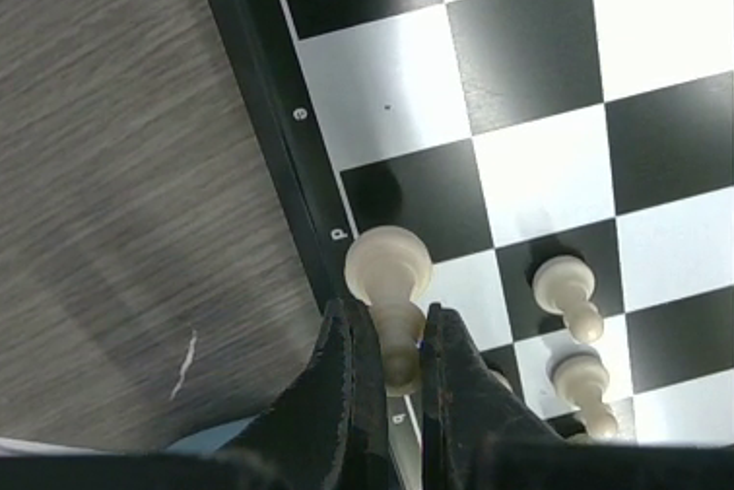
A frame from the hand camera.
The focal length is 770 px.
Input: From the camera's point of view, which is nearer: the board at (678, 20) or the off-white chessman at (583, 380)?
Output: board
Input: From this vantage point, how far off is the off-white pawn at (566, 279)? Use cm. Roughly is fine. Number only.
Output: 19
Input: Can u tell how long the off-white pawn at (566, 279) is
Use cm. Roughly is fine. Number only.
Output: 2
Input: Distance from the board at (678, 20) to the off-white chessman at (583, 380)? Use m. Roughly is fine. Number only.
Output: 0.10
